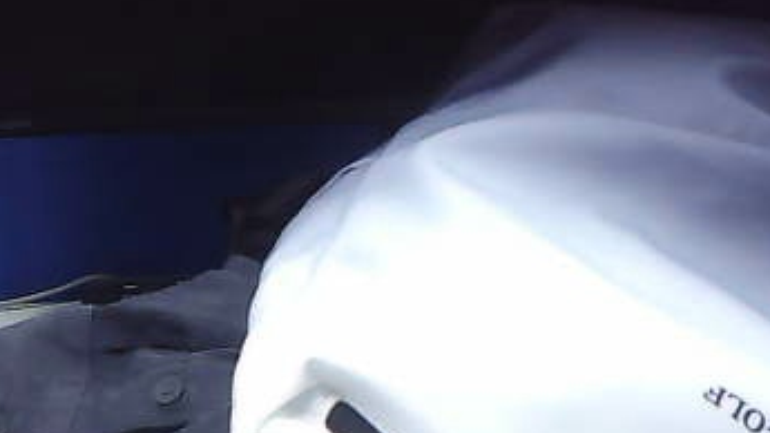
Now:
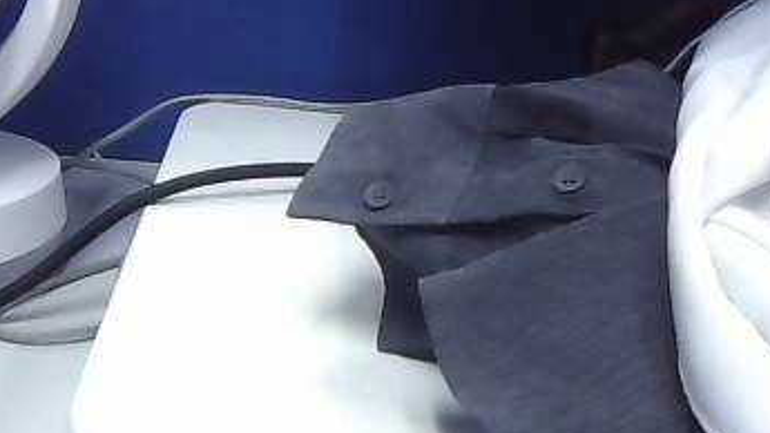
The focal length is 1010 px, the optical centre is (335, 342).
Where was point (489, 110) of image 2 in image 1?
[91, 331]
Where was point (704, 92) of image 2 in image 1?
[263, 300]
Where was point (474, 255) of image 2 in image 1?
out of view
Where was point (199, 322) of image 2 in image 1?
out of view
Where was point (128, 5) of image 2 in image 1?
out of view
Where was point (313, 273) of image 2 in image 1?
out of view
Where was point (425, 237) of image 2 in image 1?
out of view
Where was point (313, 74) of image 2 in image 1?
out of view
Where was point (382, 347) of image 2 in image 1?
out of view
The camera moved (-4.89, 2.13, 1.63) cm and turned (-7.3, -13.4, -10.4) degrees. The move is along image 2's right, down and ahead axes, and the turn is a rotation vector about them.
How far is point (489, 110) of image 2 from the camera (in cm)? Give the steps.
Same point in image 1: (91, 331)
Lens distortion: small
With the camera's turn undone = (91, 331) rotated by (7.3, 13.4, 10.4) degrees = (347, 181)
Parallax in x = 347 - 489 = -142 px
Pixels from centre = 347 - 335 = 12 px
Depth = (focal length · move right - pixels from centre · move ahead) / parallax = (1010 · (-4.89) - 12 · 1.63) / (-142) = (-4938.9 - 19.56) / (-142) = -4958.46 / (-142) = 34.9 cm
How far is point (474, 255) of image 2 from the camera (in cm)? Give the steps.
Same point in image 1: out of view, so can't triangulate
Depth by eye ≈ 32.7 cm
